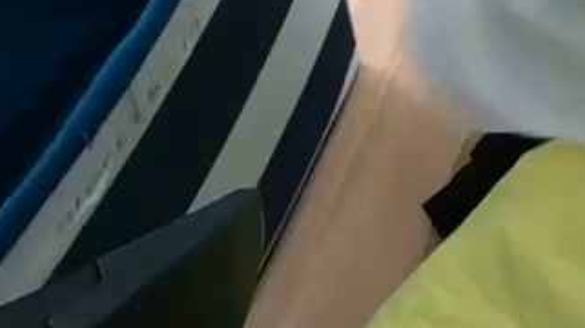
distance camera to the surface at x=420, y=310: 35.9cm
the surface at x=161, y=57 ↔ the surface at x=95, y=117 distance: 3.1cm
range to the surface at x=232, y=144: 30.3cm
